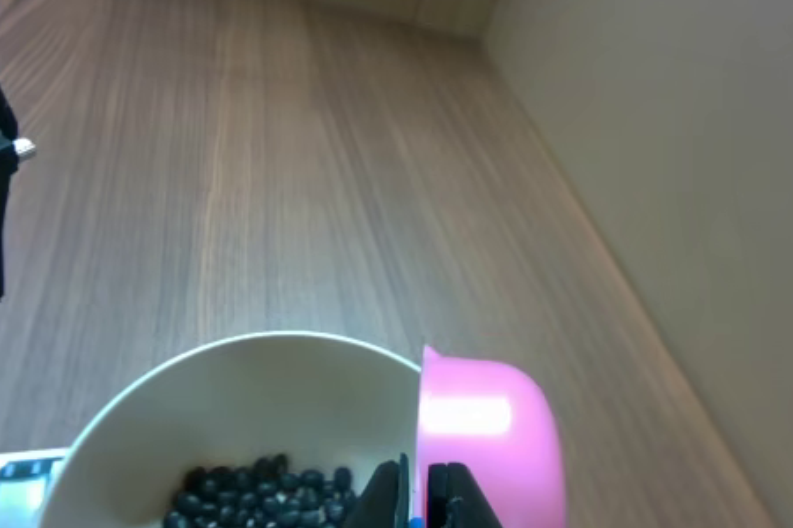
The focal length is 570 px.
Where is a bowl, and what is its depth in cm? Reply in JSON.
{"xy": [303, 395], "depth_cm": 26.2}
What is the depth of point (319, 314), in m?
0.39
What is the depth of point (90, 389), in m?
0.31
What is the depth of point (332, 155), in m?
0.53
